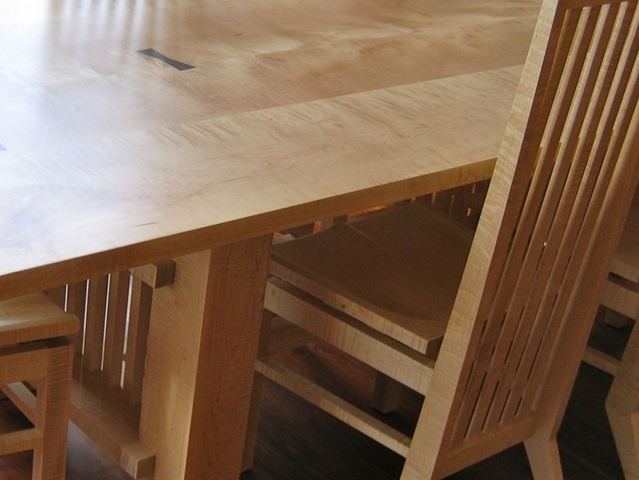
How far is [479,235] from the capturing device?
170 centimetres

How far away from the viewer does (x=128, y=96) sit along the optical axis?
1786 mm

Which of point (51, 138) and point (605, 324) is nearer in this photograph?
point (51, 138)

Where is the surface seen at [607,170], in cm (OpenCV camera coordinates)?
(41, -10, 178)

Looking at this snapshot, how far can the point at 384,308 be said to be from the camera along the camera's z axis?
1913 millimetres

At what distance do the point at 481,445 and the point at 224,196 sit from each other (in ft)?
2.16

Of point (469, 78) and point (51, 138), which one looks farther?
point (469, 78)

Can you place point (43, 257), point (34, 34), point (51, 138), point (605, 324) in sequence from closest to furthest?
point (43, 257)
point (51, 138)
point (34, 34)
point (605, 324)

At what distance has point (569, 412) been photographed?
2560 mm

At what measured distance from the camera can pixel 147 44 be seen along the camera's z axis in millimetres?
2022

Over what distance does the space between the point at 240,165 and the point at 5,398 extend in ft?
2.92

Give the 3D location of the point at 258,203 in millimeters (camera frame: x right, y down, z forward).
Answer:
(-75, -46, 1511)

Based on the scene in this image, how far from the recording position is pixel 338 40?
218cm

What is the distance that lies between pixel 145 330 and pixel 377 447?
1.86 ft

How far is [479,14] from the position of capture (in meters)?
2.45

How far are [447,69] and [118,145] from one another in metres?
0.71

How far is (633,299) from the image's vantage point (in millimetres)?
2181

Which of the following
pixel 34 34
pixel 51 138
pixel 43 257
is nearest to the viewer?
pixel 43 257

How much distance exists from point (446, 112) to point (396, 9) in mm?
572

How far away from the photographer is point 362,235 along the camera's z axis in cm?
214

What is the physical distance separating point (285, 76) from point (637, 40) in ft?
1.87

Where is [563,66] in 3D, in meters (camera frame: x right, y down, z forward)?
(0.31, -0.22, 1.58)

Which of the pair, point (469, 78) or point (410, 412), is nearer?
point (469, 78)
